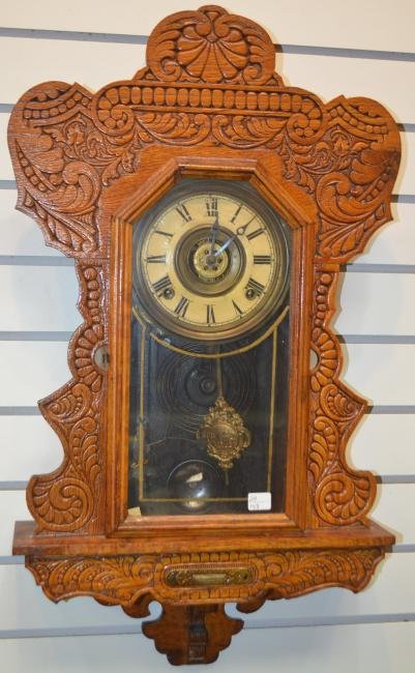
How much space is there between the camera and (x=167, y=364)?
933mm

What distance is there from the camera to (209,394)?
948 mm

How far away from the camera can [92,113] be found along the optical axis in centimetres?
89

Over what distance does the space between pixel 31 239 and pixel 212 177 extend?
33 cm

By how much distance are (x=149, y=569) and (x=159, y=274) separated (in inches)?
15.5

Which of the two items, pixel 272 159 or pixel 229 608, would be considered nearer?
pixel 272 159

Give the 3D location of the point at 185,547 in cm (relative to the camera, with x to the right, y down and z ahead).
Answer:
(-3, 28, 91)

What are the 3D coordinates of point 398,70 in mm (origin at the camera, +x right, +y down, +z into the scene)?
(321, -445, 1145)

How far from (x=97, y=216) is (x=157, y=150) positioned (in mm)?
118

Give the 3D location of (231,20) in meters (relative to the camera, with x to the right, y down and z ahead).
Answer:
(0.03, -0.42, 0.91)

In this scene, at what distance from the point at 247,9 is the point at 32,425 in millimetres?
757

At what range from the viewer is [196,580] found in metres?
0.92

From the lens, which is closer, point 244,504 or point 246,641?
point 244,504

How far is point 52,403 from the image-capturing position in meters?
0.92

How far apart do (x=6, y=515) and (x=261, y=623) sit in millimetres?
471

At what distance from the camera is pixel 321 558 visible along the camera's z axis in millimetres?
950

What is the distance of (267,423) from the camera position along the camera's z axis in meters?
0.95

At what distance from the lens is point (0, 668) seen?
112cm

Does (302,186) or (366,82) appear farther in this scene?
(366,82)

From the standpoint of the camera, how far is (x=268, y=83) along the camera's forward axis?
3.01 feet

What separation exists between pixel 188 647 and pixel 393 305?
2.14 feet
